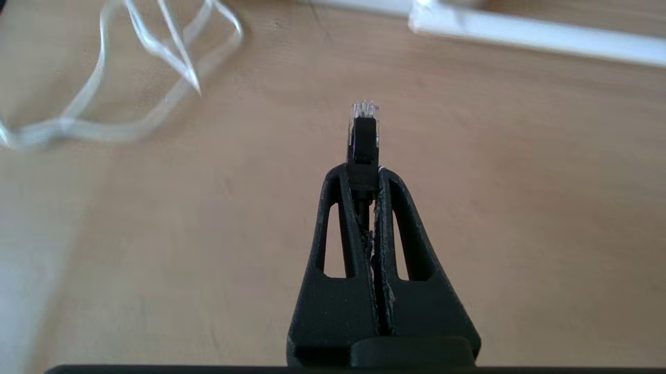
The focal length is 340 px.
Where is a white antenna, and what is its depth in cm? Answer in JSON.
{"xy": [520, 36], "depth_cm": 19.3}
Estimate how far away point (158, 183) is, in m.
0.178
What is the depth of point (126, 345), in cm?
15.5
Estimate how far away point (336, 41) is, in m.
0.204
